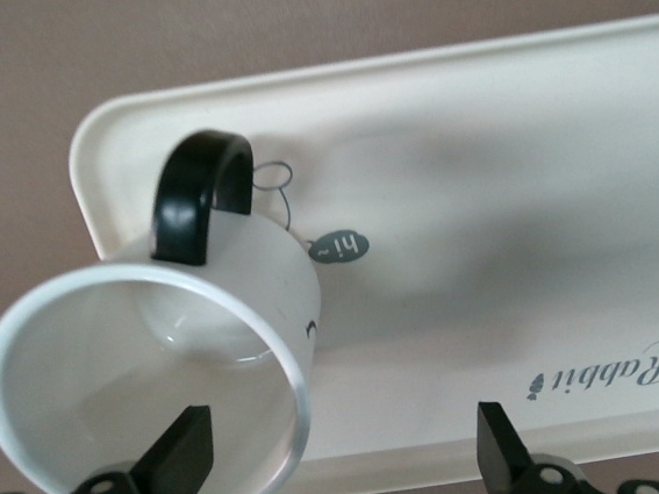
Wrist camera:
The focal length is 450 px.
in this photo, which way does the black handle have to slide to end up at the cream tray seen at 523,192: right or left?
right
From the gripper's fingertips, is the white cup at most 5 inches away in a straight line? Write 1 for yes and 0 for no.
1
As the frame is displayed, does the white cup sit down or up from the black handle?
down
